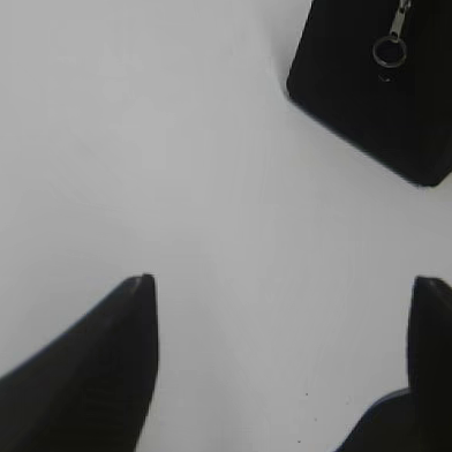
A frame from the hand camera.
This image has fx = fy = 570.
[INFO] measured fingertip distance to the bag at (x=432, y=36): 12.3 inches
